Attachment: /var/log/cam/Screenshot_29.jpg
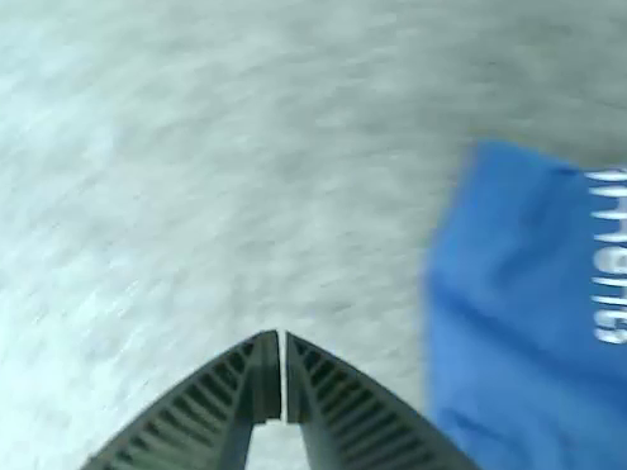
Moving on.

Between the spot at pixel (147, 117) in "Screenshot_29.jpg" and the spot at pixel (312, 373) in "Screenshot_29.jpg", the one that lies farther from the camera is the spot at pixel (147, 117) in "Screenshot_29.jpg".
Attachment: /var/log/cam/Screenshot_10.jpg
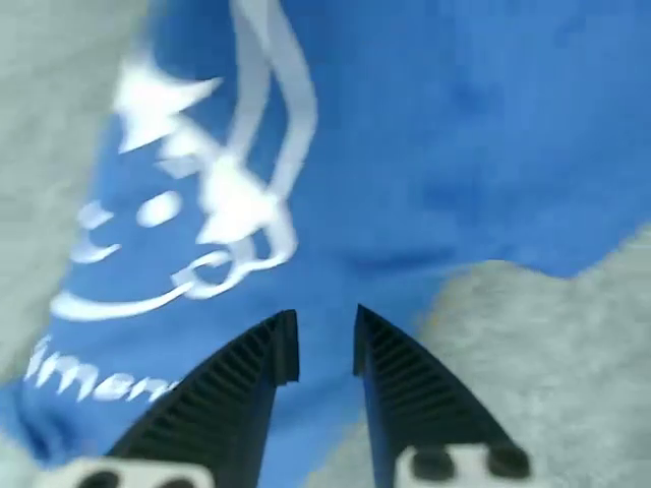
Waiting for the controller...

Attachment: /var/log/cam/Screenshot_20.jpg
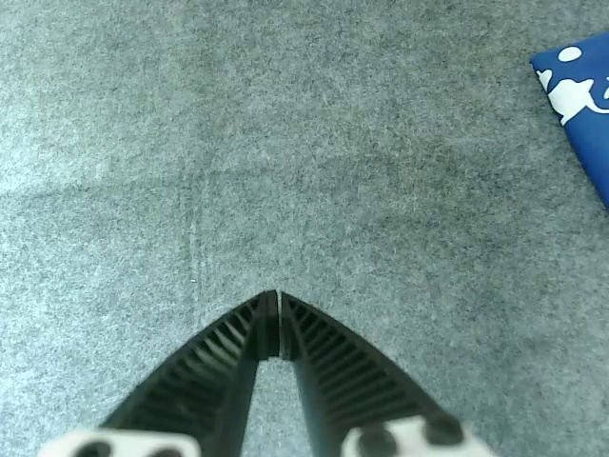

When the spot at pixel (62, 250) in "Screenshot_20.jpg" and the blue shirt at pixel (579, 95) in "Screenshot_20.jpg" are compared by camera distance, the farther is the spot at pixel (62, 250) in "Screenshot_20.jpg".
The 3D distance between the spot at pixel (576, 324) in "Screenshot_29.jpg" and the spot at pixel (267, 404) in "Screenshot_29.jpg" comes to 7 in.
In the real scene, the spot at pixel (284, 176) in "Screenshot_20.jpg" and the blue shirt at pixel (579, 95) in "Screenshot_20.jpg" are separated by 7 in, point to point.
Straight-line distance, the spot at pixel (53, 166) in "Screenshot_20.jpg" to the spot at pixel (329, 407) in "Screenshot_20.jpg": 12 in.
